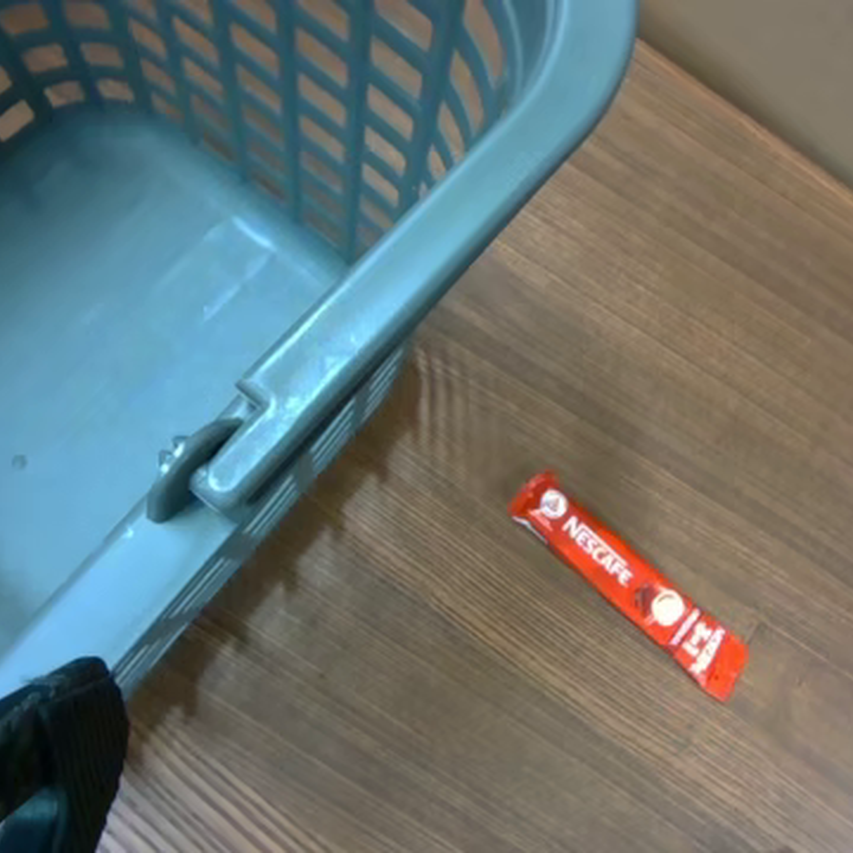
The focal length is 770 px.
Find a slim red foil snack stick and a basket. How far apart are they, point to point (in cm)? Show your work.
Slim red foil snack stick: at (709, 652), depth ≈ 42.0 cm
Basket: at (124, 214), depth ≈ 41.6 cm
Offset across the image ≈ 39.8 cm
Depth offset = 42.0 - 41.6 = 0.4 cm
Total distance = √(offset across the image² + depth offset²) = √(39.8² + 0.4²) = 39.8 cm
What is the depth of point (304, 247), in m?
0.42
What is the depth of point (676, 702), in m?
0.42
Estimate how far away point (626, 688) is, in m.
0.41
